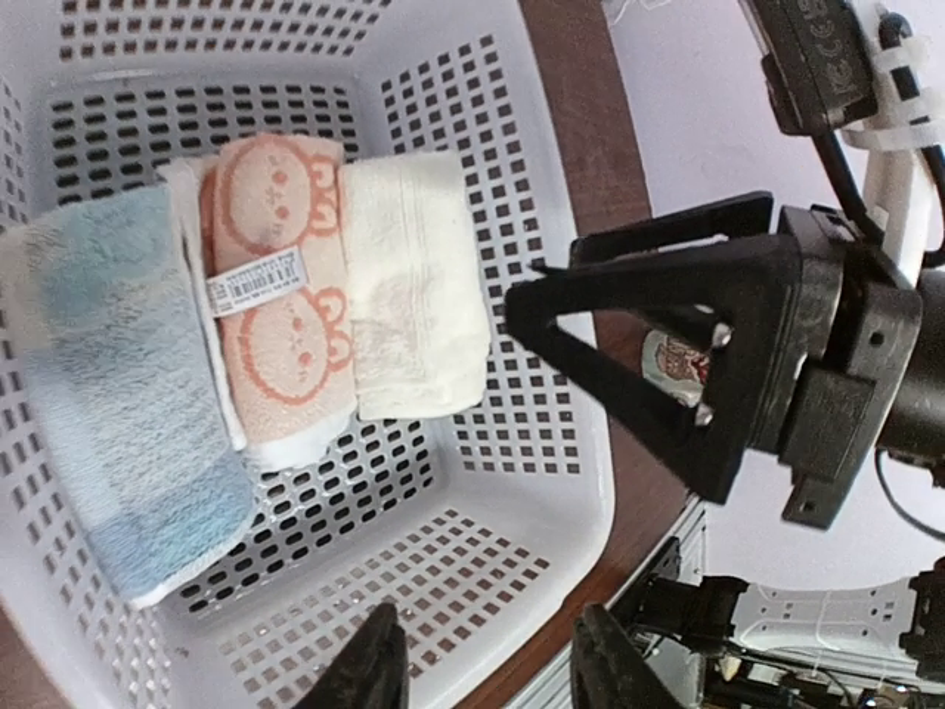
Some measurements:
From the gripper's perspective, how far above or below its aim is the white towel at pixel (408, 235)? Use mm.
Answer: 51 up
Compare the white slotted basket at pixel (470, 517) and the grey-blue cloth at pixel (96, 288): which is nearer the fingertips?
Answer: grey-blue cloth
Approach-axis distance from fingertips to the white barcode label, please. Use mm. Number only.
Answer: 117
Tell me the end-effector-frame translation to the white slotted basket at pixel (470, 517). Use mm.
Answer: 12 left, 122 down, 174 forward
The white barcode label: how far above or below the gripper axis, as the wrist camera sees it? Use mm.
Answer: 44 up
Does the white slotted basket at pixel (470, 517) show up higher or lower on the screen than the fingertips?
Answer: higher
